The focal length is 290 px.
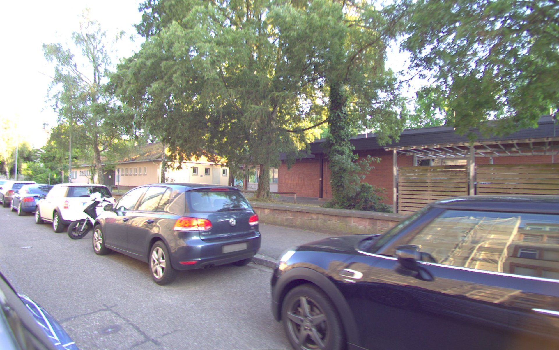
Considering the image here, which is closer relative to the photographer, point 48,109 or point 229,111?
point 229,111

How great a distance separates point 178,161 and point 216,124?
15.0ft

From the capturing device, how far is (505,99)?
5.64 m

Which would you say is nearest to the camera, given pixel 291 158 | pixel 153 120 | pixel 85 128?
pixel 153 120

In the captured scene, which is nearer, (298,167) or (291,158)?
(291,158)

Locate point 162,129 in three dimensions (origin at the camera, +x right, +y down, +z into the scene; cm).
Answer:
(-473, -182, 1225)

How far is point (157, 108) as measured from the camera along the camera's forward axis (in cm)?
966

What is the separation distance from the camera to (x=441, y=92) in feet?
17.8

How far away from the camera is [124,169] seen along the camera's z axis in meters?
35.2

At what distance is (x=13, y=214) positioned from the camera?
12.9m

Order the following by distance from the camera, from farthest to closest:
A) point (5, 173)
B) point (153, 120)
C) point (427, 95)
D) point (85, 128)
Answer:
point (5, 173), point (85, 128), point (153, 120), point (427, 95)

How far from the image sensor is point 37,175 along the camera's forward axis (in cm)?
4923

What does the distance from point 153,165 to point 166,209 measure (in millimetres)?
28281

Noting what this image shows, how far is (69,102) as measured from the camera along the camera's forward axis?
20664mm

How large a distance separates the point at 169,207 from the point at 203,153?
7.99 metres

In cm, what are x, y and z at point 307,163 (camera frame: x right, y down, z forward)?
(276, -85, 2466)

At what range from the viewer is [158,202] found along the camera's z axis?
460 centimetres

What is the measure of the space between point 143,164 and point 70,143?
984cm

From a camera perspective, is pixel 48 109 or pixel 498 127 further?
pixel 48 109

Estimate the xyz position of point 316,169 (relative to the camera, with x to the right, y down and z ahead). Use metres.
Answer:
(3.40, -0.33, 24.04)

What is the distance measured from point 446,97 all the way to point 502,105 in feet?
4.08

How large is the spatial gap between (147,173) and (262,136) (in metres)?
24.1

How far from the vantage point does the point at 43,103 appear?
22674 millimetres
